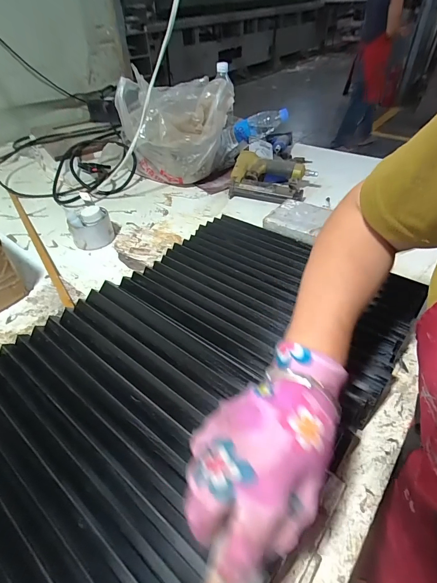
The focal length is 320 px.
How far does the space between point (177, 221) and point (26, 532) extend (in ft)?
2.010

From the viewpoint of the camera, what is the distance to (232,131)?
1.047 m

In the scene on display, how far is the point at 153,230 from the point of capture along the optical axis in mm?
737

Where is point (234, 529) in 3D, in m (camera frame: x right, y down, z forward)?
(0.010, 0.147, 0.199)

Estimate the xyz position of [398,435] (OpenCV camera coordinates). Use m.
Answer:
(0.206, 0.164, 0.369)

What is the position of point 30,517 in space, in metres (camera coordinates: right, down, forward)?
(-0.161, 0.193, 0.275)

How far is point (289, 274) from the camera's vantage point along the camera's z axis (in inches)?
20.28

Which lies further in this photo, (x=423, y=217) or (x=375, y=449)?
(x=375, y=449)

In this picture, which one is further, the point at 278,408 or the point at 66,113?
the point at 66,113

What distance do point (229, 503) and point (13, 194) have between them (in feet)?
3.129

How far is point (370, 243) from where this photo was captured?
30.1cm

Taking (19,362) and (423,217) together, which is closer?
(423,217)

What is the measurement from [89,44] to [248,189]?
3.351 feet

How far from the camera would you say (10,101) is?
1.080 m

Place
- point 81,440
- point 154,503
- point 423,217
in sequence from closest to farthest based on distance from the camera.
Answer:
1. point 423,217
2. point 154,503
3. point 81,440

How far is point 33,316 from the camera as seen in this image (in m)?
0.520

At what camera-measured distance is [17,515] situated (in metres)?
0.276

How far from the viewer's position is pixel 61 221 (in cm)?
76.4

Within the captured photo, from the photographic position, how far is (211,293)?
0.500 metres

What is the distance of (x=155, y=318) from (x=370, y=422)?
302 mm

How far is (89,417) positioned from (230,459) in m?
0.193

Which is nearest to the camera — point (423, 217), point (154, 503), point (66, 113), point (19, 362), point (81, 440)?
point (423, 217)

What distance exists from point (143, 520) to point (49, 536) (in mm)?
76
